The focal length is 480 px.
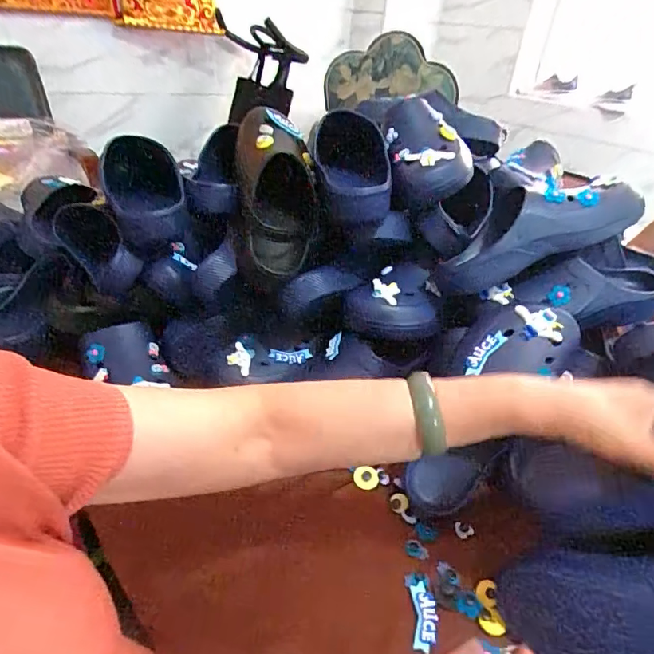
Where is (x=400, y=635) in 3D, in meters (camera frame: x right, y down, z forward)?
(0.068, 0.282, 0.436)

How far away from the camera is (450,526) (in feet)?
1.797

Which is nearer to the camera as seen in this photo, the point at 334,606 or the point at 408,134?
the point at 334,606

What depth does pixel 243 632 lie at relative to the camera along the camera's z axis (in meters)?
0.419

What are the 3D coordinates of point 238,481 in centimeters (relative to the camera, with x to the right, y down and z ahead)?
(-6.8, 11.8, 36.3)

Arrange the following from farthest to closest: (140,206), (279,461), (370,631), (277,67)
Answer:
(277,67) > (140,206) > (370,631) > (279,461)

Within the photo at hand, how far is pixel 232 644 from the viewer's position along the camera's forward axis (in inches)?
16.06

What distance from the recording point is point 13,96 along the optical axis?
154.7cm

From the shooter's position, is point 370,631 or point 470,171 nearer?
point 370,631

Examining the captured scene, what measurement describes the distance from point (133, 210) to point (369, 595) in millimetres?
555

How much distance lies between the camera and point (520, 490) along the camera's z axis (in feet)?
1.725

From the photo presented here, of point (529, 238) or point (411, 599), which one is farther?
point (529, 238)

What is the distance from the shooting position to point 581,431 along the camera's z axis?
0.348 m

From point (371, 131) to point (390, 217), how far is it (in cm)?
12.8

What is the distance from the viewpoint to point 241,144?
63.7cm

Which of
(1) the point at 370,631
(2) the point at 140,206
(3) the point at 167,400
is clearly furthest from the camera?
(2) the point at 140,206

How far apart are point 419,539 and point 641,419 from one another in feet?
0.924

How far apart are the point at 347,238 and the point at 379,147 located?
0.463 feet

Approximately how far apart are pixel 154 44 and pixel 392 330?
81.04 inches

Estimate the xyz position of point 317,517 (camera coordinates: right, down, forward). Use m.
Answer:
(-0.010, 0.217, 0.544)

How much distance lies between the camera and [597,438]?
0.345 meters

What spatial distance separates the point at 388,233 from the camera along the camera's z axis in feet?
2.116

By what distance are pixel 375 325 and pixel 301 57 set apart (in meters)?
1.652
